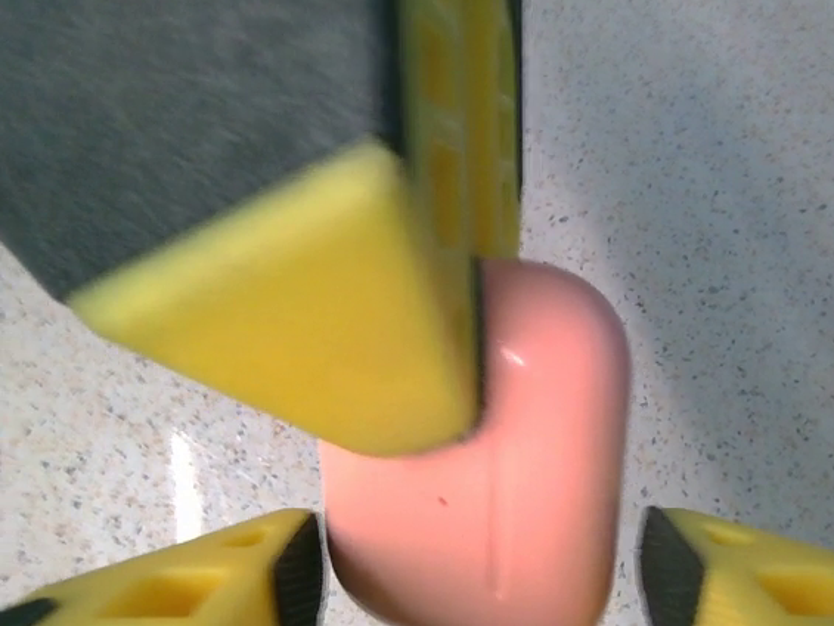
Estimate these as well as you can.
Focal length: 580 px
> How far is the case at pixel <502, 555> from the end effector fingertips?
~1.9 cm
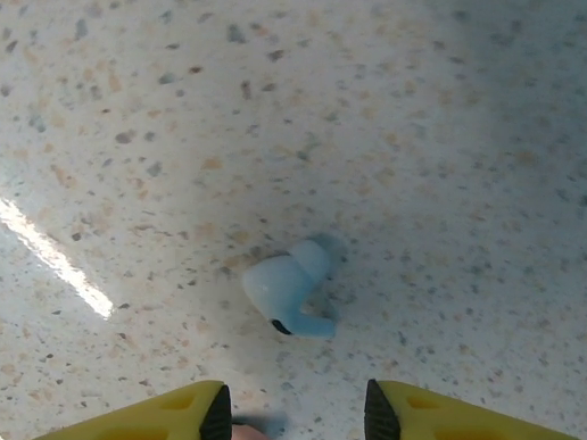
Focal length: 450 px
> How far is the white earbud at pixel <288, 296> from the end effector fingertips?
~3.1 cm
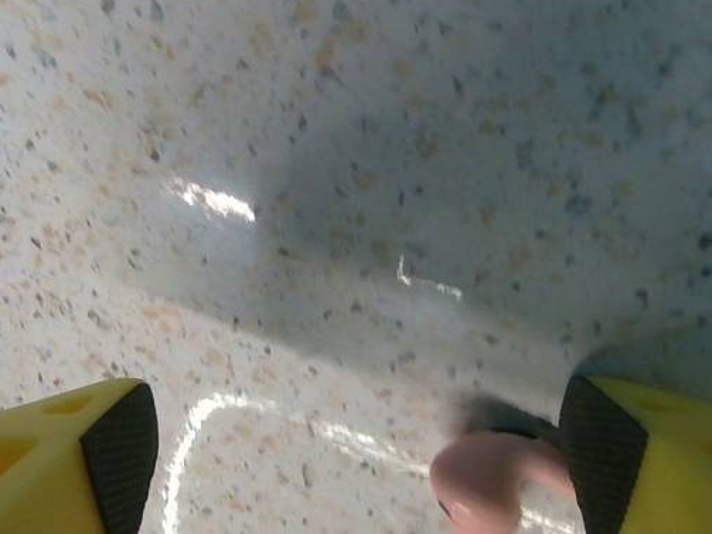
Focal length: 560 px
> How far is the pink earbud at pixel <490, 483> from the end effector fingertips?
~2.5 cm
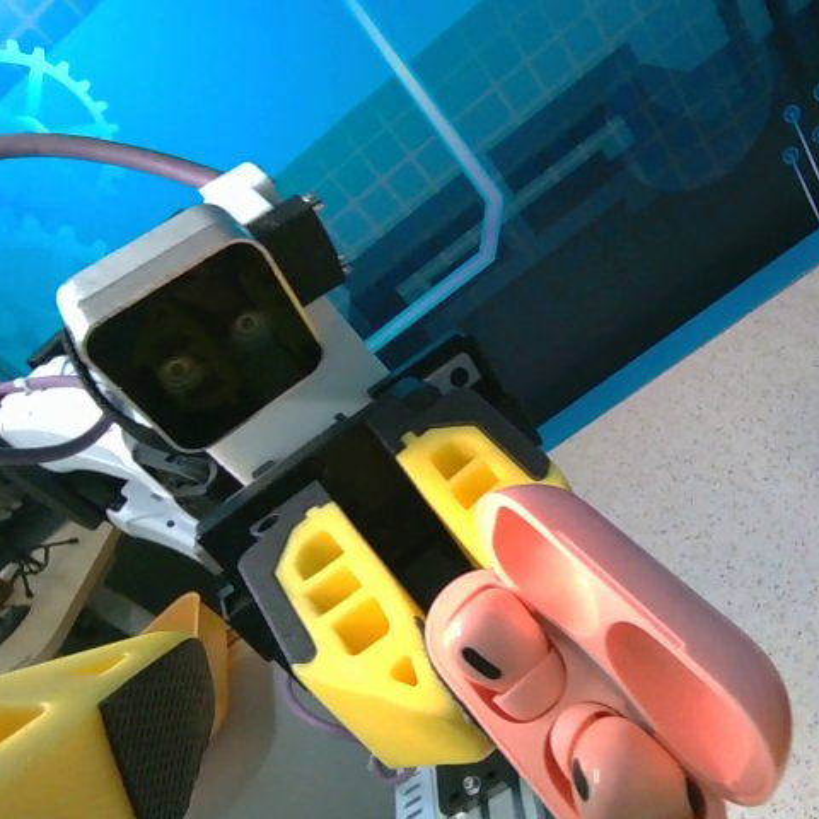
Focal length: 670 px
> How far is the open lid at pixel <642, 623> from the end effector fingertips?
~1.8 cm
